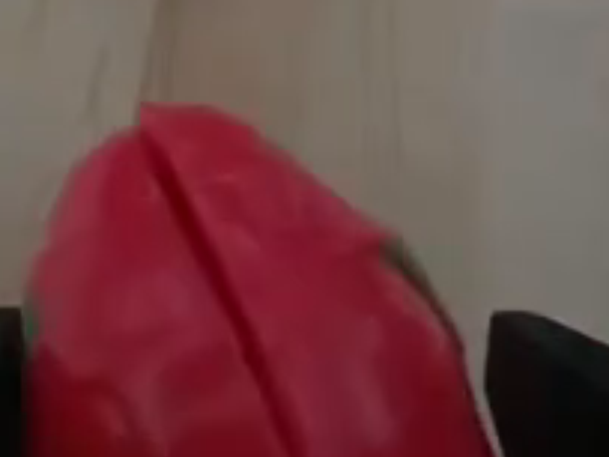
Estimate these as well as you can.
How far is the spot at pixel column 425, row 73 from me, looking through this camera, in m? 0.139 m
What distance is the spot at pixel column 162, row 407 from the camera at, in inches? 3.2 in
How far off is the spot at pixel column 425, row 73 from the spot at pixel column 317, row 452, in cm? 7.3 cm
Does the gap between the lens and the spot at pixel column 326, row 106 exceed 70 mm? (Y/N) Y
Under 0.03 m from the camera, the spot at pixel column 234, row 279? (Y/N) N
